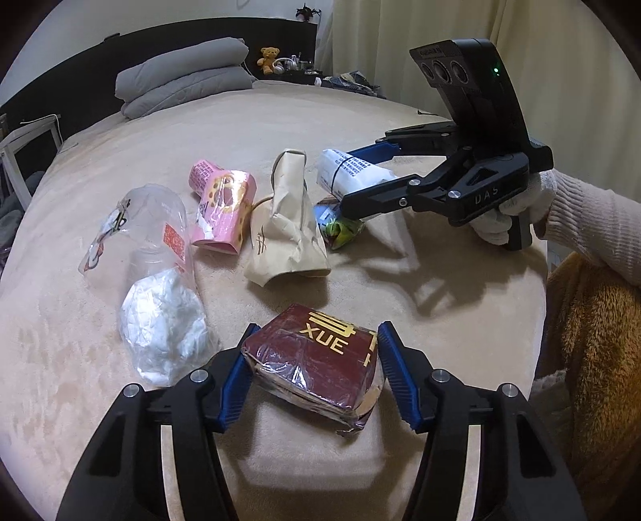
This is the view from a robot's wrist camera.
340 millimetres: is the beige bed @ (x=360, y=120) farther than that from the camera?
yes
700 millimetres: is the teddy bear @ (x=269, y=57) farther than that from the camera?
yes
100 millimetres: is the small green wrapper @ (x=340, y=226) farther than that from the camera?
yes
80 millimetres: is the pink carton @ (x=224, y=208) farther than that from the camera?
yes
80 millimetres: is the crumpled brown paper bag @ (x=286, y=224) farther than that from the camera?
yes
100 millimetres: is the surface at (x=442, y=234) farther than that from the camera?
yes
